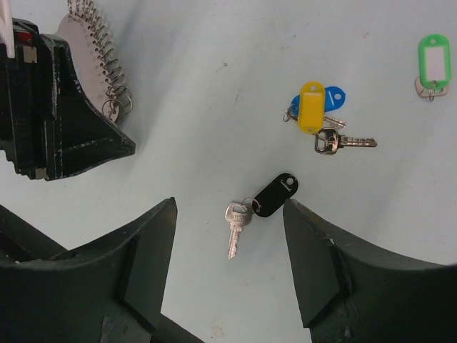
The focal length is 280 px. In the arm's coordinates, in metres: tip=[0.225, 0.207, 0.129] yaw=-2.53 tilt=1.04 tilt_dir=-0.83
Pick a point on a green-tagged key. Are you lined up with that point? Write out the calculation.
Green-tagged key: pixel (433, 63)
Spot straight below the gripper: (257, 208)
Gap right in the picture ~ 0.154 m
Gap up in the picture ~ 0.123 m
Picture right, in the arm's axes = (cos(yaw), sin(yaw)) = (cos(-2.53), sin(-2.53)) = (-0.819, -0.574)
Picture up, in the arm's axes = (-sin(yaw), cos(yaw)) = (0.574, -0.819)
Move = gap right * picture right + gap up * picture up = 0.154 * (-0.819, -0.574) + 0.123 * (0.574, -0.819) = (-0.056, -0.189) m
Goal = tip + move = (0.225, 0.207) + (-0.056, -0.189) = (0.169, 0.018) m
Distance to move = sqrt((-0.056)**2 + (-0.189)**2) = 0.197 m
Lined up (within 0.02 m)? 0.197 >= 0.02, so no
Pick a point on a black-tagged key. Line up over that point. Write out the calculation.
Black-tagged key: pixel (275, 194)
Spot straight below the gripper: (257, 208)
Gap right in the picture ~ 0.016 m
Gap up in the picture ~ 0.012 m
Picture right, in the arm's axes = (cos(yaw), sin(yaw)) = (cos(-2.53), sin(-2.53)) = (-0.819, -0.574)
Picture up, in the arm's axes = (-sin(yaw), cos(yaw)) = (0.574, -0.819)
Move = gap right * picture right + gap up * picture up = 0.016 * (-0.819, -0.574) + 0.012 * (0.574, -0.819) = (-0.006, -0.019) m
Goal = tip + move = (0.225, 0.207) + (-0.006, -0.019) = (0.219, 0.188) m
Distance to move = sqrt((-0.006)**2 + (-0.019)**2) = 0.01992 m
Lined up before moving (within 0.02 m)? 0.01992 < 0.02, so yes
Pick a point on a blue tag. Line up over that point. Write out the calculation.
Blue tag: pixel (333, 98)
Spot straight below the gripper: (257, 208)
Gap right in the picture ~ 0.071 m
Gap up in the picture ~ 0.098 m
Picture right, in the arm's axes = (cos(yaw), sin(yaw)) = (cos(-2.53), sin(-2.53)) = (-0.819, -0.574)
Picture up, in the arm's axes = (-sin(yaw), cos(yaw)) = (0.574, -0.819)
Move = gap right * picture right + gap up * picture up = 0.071 * (-0.819, -0.574) + 0.098 * (0.574, -0.819) = (-0.002, -0.121) m
Goal = tip + move = (0.225, 0.207) + (-0.002, -0.121) = (0.223, 0.086) m
Distance to move = sqrt((-0.002)**2 + (-0.121)**2) = 0.121 m
Lined up before moving (within 0.02 m)? 0.121 >= 0.02, so no
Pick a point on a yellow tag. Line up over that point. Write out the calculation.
Yellow tag: pixel (311, 107)
Spot straight below the gripper: (257, 208)
Gap right in the picture ~ 0.052 m
Gap up in the picture ~ 0.089 m
Picture right, in the arm's axes = (cos(yaw), sin(yaw)) = (cos(-2.53), sin(-2.53)) = (-0.819, -0.574)
Picture up, in the arm's axes = (-sin(yaw), cos(yaw)) = (0.574, -0.819)
Move = gap right * picture right + gap up * picture up = 0.052 * (-0.819, -0.574) + 0.089 * (0.574, -0.819) = (0.008, -0.103) m
Goal = tip + move = (0.225, 0.207) + (0.008, -0.103) = (0.233, 0.104) m
Distance to move = sqrt(0.008**2 + (-0.103)**2) = 0.103 m
Lined up before moving (within 0.02 m)? 0.103 >= 0.02, so no
